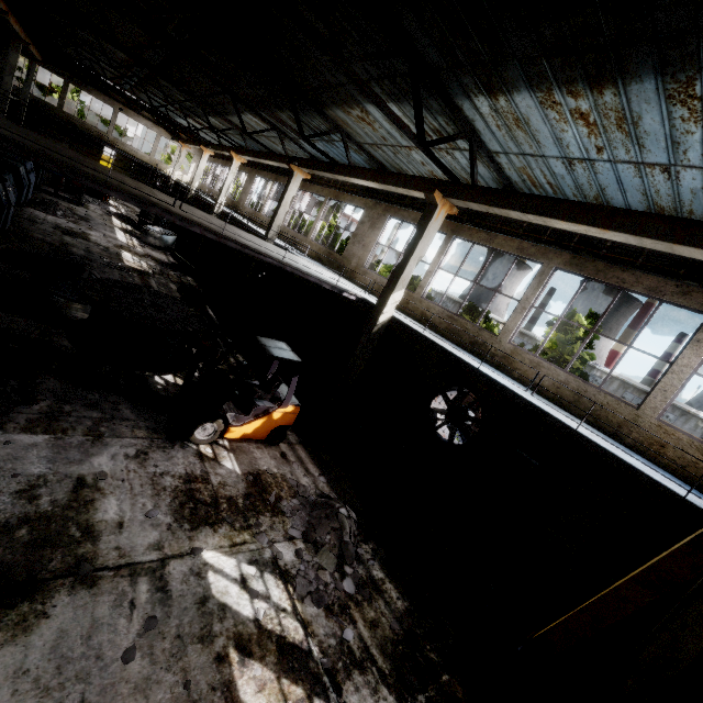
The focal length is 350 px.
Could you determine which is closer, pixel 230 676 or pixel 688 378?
pixel 230 676

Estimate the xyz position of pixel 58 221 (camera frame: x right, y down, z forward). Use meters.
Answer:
(-14.89, -6.62, 17.88)

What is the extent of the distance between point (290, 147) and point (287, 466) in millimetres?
21414

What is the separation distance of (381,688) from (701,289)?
10.3 metres

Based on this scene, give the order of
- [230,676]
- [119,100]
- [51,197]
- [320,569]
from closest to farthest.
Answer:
1. [230,676]
2. [320,569]
3. [51,197]
4. [119,100]

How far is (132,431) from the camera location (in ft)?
23.2

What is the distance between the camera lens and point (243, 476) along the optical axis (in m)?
7.43

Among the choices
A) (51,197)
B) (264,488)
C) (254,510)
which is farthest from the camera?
(51,197)

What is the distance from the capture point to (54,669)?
3.57 metres

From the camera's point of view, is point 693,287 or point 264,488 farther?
point 693,287

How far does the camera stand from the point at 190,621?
4.53 metres

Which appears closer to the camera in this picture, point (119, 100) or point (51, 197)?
point (51, 197)

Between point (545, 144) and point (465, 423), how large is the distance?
8.04 metres

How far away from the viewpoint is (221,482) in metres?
6.96

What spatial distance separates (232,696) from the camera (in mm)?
4039

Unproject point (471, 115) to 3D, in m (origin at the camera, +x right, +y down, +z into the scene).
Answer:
(3.10, -6.06, 9.05)

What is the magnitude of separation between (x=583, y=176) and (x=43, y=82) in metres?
49.6

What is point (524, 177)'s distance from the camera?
10641 mm

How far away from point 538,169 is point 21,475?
1310 cm

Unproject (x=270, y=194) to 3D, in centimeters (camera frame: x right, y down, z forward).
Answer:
(-608, -1179, 2648)

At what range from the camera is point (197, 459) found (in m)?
7.22

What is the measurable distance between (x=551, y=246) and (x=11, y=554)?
13315mm

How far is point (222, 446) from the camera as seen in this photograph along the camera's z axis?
7.98 meters
